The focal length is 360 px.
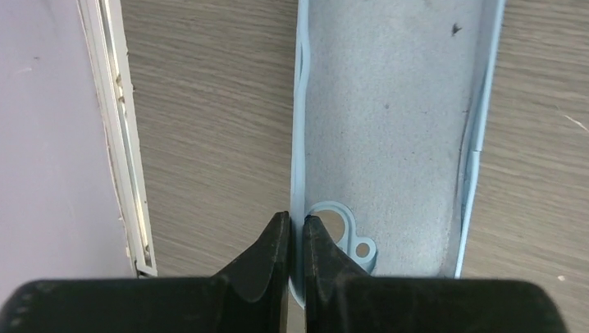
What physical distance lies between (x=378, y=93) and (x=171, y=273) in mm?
244

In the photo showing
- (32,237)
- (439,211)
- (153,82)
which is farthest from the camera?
(32,237)

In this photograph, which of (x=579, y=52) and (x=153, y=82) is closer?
(x=579, y=52)

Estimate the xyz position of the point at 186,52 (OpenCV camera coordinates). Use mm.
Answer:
(-61, -65, 205)

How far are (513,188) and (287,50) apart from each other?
13.1 cm

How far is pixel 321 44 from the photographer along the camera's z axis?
0.16 meters

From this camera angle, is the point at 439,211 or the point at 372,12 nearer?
the point at 372,12

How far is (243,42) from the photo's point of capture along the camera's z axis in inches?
7.46

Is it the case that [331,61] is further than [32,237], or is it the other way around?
[32,237]

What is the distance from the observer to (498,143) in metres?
0.16

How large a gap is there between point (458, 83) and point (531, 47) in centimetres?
3.1

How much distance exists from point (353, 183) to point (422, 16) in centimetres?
8.3

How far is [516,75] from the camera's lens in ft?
0.49

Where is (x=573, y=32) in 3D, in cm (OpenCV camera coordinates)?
(10.9, -5.2, 13.6)

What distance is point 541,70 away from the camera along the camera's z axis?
145 mm

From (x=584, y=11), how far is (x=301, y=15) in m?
0.11

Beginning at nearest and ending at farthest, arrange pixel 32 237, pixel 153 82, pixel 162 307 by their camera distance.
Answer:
pixel 162 307 → pixel 153 82 → pixel 32 237

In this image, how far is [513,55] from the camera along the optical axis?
0.482ft

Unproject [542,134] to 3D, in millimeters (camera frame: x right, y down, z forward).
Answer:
(111, -14, 155)

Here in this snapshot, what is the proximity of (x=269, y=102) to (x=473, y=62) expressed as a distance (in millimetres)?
103

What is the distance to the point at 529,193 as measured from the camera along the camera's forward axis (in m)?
0.17

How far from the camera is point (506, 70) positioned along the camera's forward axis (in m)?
0.15

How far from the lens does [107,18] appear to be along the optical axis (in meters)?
0.23
